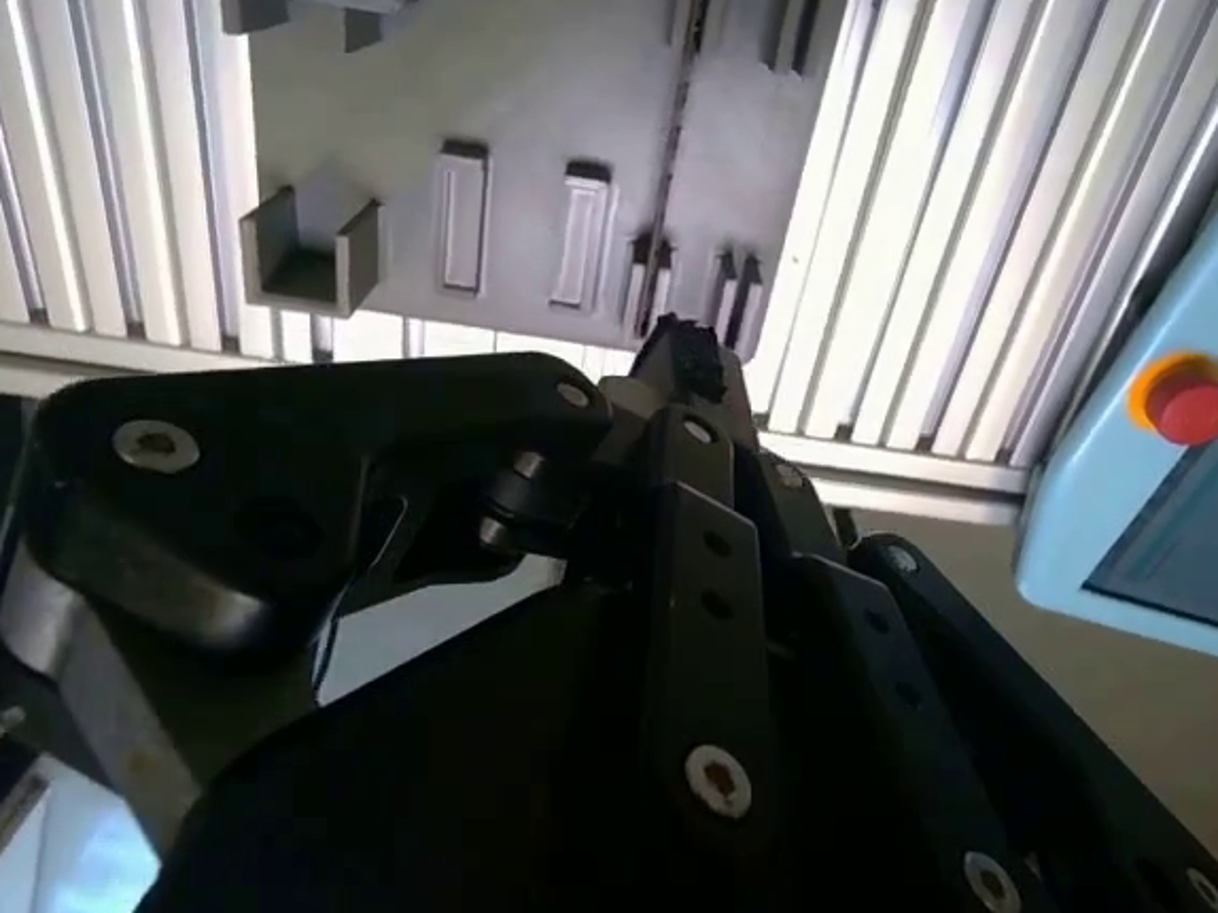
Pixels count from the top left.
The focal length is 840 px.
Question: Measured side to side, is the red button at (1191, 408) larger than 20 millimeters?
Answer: Yes

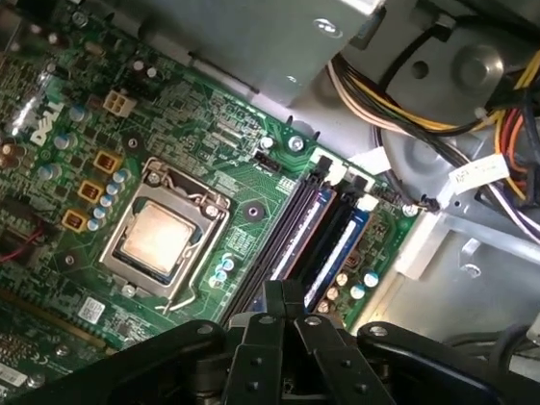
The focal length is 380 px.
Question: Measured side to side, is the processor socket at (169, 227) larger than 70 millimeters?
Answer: No

